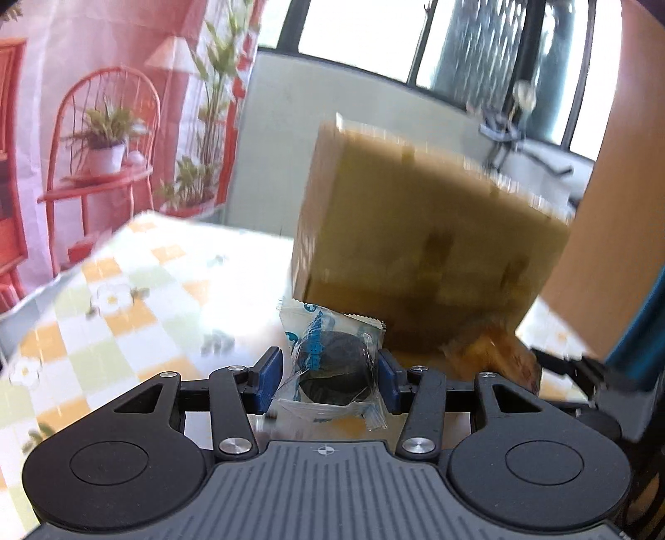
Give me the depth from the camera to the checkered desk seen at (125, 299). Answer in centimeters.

30.5 centimeters

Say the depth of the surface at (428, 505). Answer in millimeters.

41 millimeters

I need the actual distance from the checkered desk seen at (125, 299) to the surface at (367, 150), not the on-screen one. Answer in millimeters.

305 millimeters

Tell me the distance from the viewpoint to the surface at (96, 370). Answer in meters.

0.215 meters

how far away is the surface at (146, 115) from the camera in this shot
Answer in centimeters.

77.5 centimeters

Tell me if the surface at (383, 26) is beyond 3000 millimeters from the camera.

no

